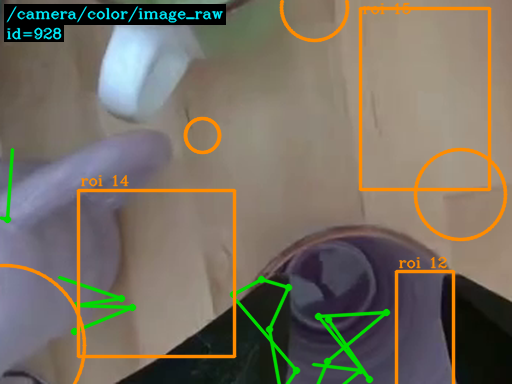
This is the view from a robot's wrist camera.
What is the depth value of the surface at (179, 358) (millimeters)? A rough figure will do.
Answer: 68 mm.
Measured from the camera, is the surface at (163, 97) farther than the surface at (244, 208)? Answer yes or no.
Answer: No.
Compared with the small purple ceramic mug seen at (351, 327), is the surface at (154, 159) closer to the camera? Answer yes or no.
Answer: Yes.
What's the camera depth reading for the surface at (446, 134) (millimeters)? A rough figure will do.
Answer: 259 mm.
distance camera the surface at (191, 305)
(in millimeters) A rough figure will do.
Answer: 268 mm.
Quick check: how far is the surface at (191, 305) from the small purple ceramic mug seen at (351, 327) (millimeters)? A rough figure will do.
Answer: 89 mm.
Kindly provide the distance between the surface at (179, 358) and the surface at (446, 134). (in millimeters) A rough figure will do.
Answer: 232 mm.
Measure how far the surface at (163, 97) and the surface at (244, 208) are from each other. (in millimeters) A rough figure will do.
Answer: 84 mm.
